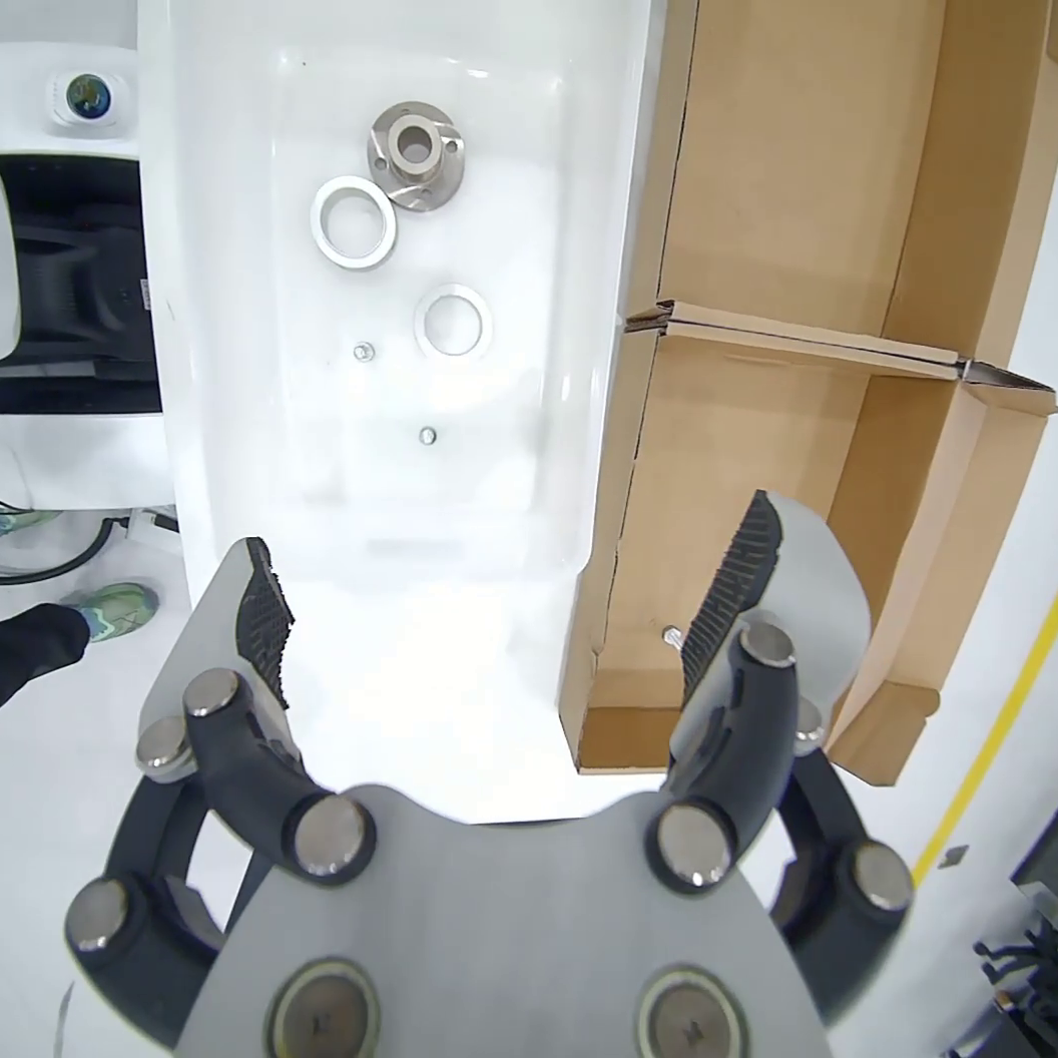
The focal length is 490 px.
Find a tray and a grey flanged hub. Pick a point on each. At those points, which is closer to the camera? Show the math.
Tray: pixel (220, 401), depth ≈ 30.6 cm
Grey flanged hub: pixel (415, 153), depth ≈ 26.7 cm
Compare the depths: 26.7 < 30.6
Answer: grey flanged hub
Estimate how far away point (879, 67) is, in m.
0.291
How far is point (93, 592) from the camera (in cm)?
101.5
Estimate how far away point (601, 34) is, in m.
0.272
